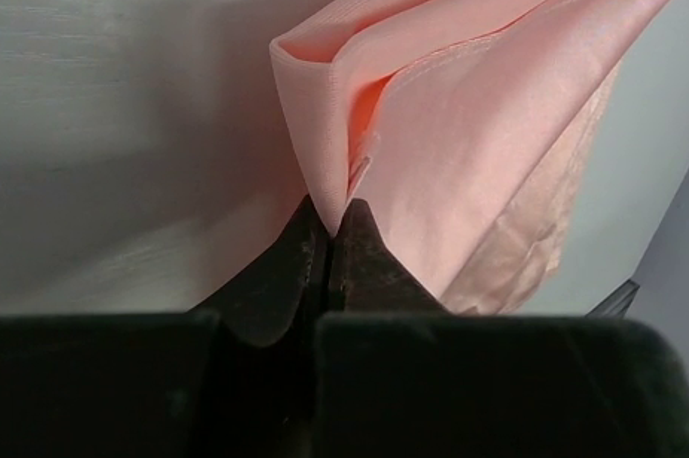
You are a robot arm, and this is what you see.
How far ahead along the tool axis is the cloth at pixel column 447, row 89 from the TCP? Round it. Answer: The approach depth from the fingertips to the cloth at pixel column 447, row 89 is about 5 cm.
Could you tell me how far to the left or right the cloth at pixel column 447, row 89 is from the fingers? Round it. Answer: The horizontal offset in the image from the tool tip to the cloth at pixel column 447, row 89 is 3 cm right.
